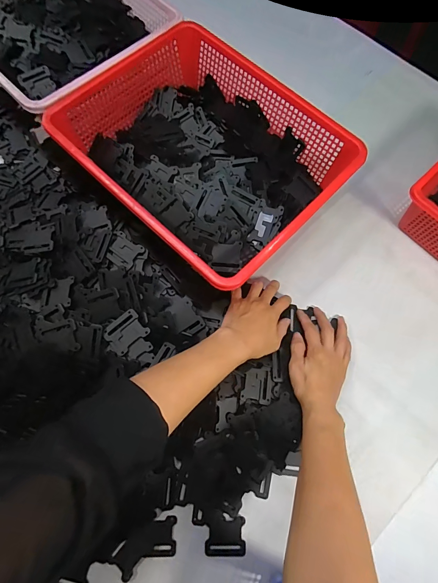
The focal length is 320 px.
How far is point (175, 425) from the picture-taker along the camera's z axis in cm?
31.0

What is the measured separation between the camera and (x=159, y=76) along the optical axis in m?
0.550

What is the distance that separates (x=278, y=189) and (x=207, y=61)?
0.880 feet

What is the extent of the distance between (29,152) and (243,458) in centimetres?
62.7

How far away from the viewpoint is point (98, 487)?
0.758 feet

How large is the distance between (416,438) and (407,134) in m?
0.565

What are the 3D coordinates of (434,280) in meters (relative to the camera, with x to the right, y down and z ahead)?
(0.356, -0.019, 0.525)

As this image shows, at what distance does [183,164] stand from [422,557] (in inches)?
25.49

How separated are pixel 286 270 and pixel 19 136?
0.549 m

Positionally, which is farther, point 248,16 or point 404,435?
point 248,16

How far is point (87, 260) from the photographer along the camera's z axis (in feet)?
1.495

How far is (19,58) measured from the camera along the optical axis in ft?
1.751

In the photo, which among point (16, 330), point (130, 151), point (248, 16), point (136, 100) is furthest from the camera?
point (248, 16)

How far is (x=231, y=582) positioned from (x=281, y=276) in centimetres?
42.2

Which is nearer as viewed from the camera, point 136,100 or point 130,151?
point 130,151

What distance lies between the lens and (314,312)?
50.0 centimetres

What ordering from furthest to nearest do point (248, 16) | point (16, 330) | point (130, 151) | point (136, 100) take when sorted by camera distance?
point (248, 16), point (136, 100), point (130, 151), point (16, 330)

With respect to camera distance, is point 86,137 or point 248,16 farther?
point 248,16

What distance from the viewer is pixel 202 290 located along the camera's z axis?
454 millimetres

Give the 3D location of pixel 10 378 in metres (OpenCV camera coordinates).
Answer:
(-0.271, 0.114, 0.413)

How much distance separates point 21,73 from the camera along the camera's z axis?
0.513m

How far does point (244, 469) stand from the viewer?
1.397 feet

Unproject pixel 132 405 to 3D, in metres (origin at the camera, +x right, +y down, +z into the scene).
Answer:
(-0.077, 0.101, 0.283)
